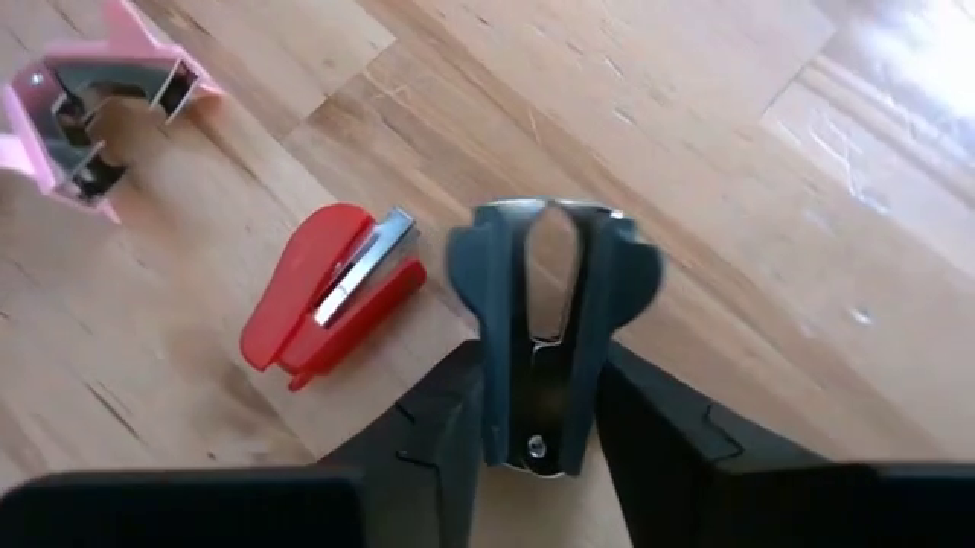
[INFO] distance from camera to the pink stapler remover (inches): 5
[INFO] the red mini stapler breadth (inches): 1
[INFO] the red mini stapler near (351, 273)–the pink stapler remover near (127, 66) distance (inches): 3
